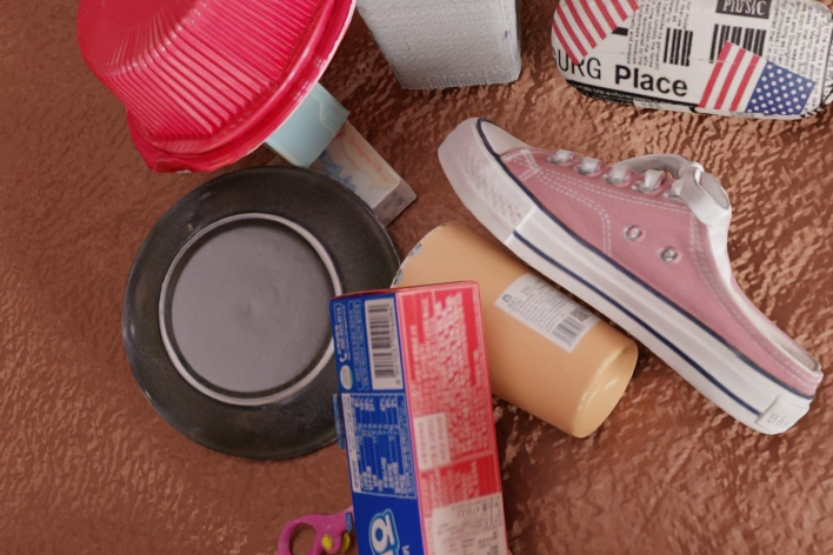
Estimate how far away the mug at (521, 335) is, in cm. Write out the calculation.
Edge pixels: (406, 255), (618, 403)
Real size ≈ 13.9 cm
Apparent size = sqrt((618 - 406)^2 + (403 - 255)^2) = 259 px
Focal length ≈ 1080 px
Distance from the camera = focal length * real size / apparent size = 1080 * 13.9 / 259 = 58.0 cm
